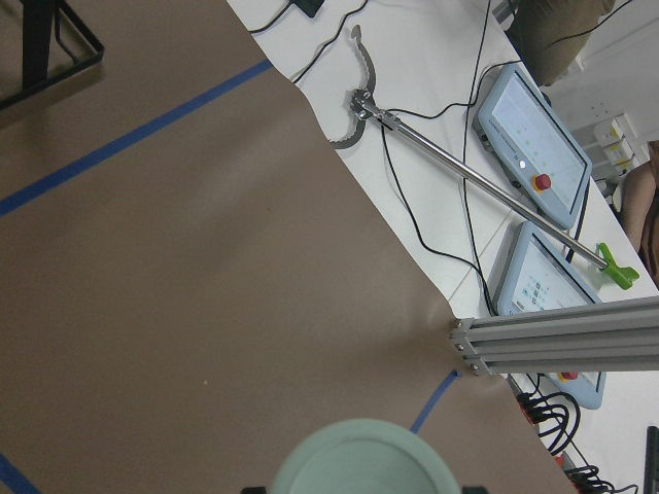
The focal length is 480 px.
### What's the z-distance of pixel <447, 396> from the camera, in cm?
53.6

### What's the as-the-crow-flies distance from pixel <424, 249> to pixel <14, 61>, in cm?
54.8

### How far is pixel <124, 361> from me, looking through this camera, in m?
0.361

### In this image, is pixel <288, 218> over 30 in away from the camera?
No

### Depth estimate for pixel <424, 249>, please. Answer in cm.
72.6

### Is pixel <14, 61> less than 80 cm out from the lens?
Yes

